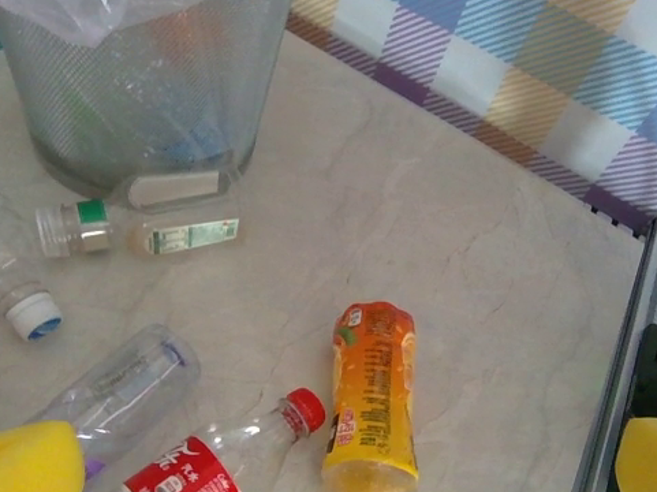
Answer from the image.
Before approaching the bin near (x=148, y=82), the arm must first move 14 centimetres left and 1 centimetre up.
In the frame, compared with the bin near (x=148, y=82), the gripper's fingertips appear lower.
